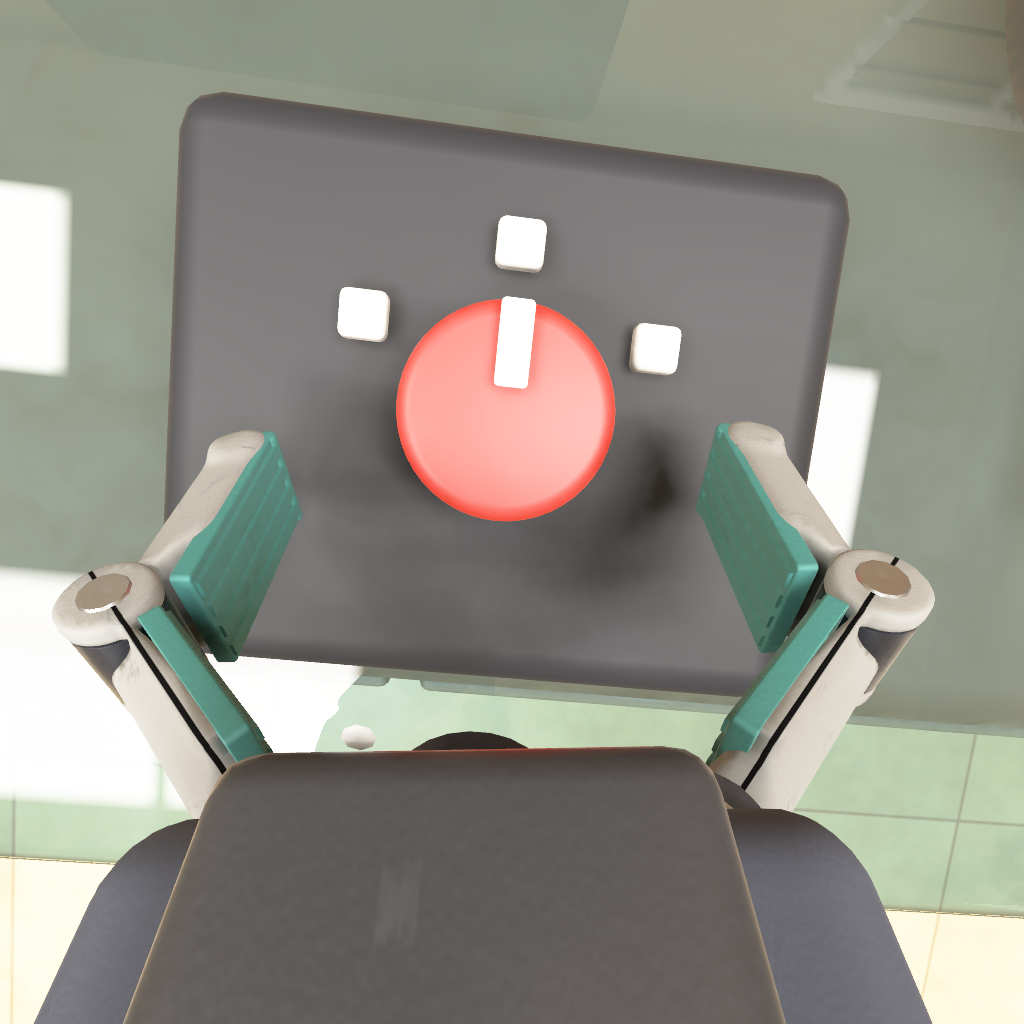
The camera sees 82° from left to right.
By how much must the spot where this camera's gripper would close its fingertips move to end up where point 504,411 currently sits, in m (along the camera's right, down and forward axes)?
(0.002, -0.011, -0.012)

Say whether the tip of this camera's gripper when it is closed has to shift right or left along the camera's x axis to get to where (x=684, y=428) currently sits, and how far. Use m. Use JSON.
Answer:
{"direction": "right", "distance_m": 0.050}

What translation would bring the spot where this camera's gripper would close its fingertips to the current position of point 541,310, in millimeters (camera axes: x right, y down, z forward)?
(10, -32, -14)

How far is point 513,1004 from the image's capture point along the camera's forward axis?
0.027 meters

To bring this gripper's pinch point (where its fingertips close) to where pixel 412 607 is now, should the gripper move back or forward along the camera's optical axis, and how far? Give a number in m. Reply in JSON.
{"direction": "forward", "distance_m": 0.022}

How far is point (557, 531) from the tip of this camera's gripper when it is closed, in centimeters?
3.1

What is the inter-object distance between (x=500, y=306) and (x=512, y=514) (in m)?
0.044

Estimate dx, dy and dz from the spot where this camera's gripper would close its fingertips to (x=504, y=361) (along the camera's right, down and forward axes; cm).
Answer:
(0.2, -2.1, -1.7)

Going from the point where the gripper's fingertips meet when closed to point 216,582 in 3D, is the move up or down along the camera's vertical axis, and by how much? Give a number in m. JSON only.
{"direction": "down", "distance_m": 0.023}

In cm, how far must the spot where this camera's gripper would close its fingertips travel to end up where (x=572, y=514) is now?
3.1

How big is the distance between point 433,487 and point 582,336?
45 millimetres

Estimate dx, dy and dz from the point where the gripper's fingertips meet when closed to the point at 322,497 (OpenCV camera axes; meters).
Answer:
(-0.047, 0.006, 0.017)

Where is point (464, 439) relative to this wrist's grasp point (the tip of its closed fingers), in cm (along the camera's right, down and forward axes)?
(-0.7, -0.5, -1.2)

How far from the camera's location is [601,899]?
0.030 m

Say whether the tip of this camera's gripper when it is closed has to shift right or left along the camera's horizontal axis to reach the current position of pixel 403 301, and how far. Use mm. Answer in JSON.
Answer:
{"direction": "left", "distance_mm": 24}

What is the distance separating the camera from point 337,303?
5.82 inches

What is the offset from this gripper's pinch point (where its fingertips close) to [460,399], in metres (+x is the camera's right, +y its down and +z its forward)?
(-0.008, -0.014, -0.013)

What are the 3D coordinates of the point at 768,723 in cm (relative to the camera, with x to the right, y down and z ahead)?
(3.3, 2.7, 7.4)

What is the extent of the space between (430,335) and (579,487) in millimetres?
45

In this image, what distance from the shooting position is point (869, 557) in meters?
0.095
